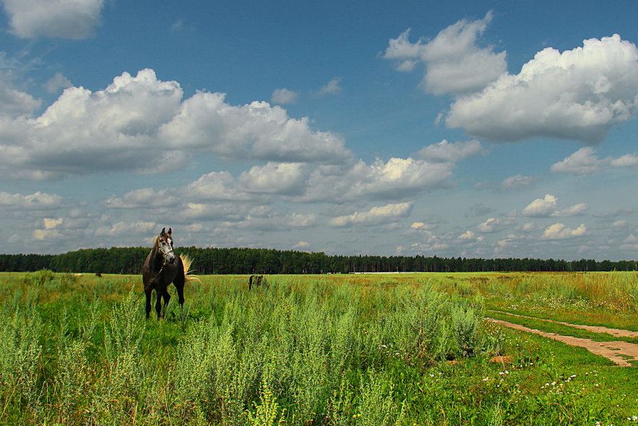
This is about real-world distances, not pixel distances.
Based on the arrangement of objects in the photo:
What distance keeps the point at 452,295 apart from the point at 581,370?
1566cm

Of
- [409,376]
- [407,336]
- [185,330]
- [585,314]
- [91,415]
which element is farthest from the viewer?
[585,314]

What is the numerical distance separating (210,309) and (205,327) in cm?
522

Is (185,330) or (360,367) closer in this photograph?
(360,367)

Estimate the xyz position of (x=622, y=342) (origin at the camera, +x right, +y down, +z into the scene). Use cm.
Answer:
(764, 326, 1193)

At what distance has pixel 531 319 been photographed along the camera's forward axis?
57.7 feet

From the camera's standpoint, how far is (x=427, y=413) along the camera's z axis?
18.3 feet

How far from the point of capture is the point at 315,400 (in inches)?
209

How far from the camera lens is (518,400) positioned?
6291 mm

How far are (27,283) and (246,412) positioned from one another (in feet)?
75.0

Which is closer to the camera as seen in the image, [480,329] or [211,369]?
[211,369]

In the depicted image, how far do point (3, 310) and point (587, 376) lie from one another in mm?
11674

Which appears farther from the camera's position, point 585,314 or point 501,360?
point 585,314

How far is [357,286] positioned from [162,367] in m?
18.1

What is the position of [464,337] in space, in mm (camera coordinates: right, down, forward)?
(2924, 2482, 9691)

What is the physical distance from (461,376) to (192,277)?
11.1 metres

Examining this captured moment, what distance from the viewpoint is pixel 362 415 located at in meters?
4.76

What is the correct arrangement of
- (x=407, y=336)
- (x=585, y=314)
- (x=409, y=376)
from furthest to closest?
(x=585, y=314)
(x=407, y=336)
(x=409, y=376)

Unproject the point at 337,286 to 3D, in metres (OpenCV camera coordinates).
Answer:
(0.89, 3.39, 22.74)

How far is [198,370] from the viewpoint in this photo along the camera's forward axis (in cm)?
556

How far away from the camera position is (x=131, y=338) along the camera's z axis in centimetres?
955

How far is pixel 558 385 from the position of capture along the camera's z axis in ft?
23.0

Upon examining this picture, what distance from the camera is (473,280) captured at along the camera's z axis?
4624 cm
